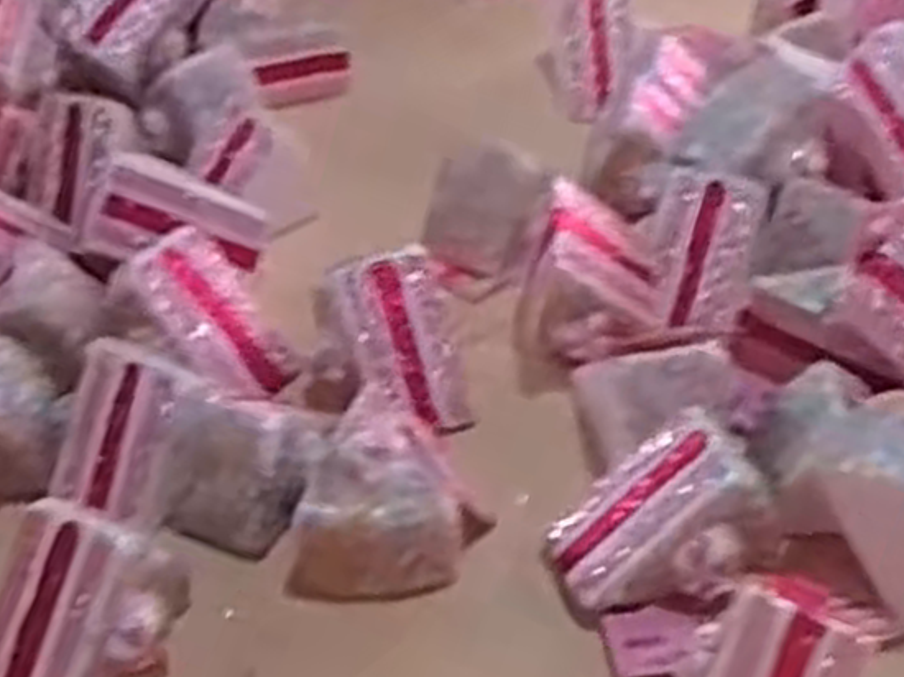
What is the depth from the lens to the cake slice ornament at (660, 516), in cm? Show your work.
Edge pixels: (564, 600), (751, 460)
Physical size across the view ≈ 9.8 cm
Apparent size = √((751 - 564)² + (600 - 460)²) = 234 px
Focal length ≈ 1320 px
Depth = focal length · physical size / apparent size = 1320 · 9.8 / 234 = 55.3 cm
